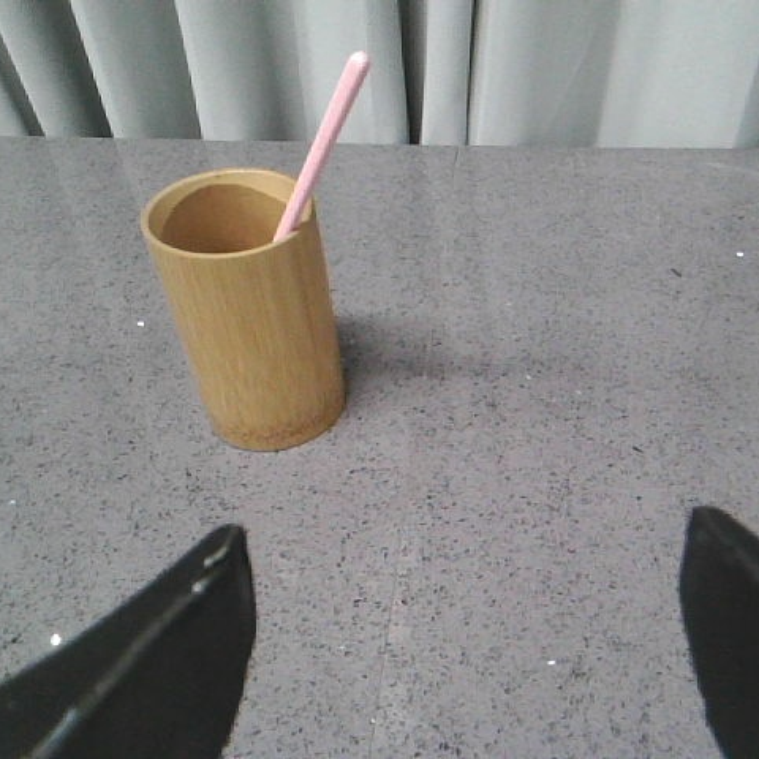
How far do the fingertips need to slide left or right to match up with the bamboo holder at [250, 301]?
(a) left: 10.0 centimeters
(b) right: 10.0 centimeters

a

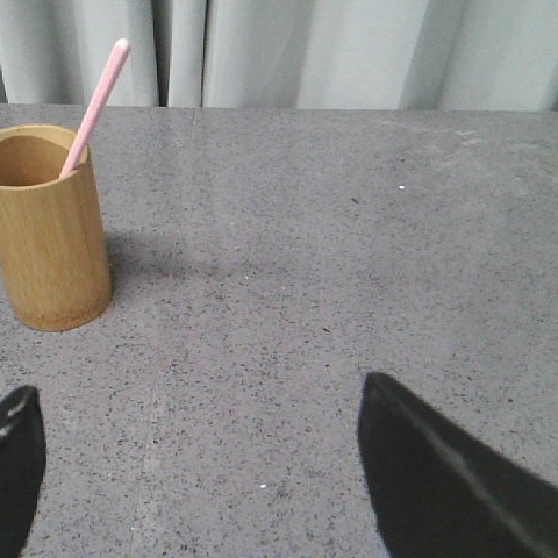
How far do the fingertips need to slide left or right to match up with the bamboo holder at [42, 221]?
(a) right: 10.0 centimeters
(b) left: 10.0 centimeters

b

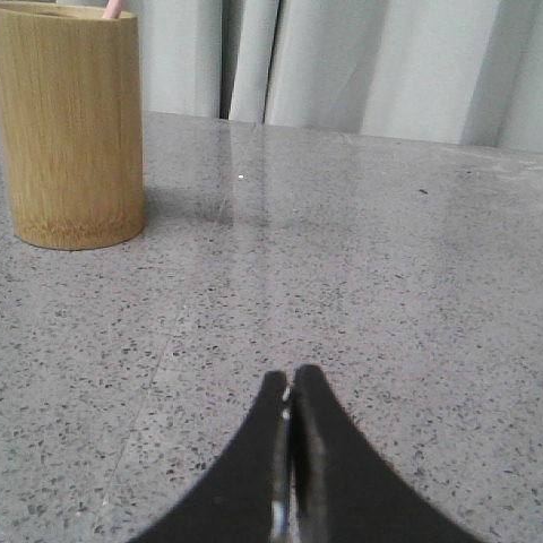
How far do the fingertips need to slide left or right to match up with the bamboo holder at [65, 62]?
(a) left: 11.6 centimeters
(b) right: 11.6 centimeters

a

